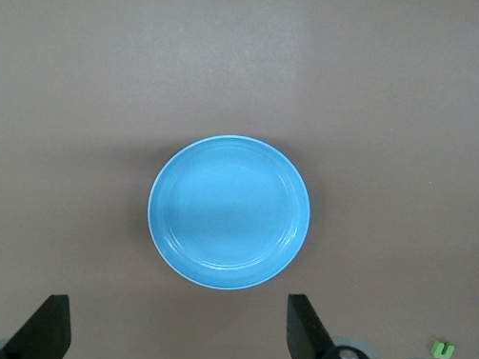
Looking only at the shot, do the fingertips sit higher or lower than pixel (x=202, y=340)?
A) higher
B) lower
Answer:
A) higher
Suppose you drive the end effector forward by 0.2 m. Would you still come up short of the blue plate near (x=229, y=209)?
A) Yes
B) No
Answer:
A) Yes
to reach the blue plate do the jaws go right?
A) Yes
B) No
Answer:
A) Yes
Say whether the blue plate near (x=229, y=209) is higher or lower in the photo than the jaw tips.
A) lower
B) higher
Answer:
B) higher
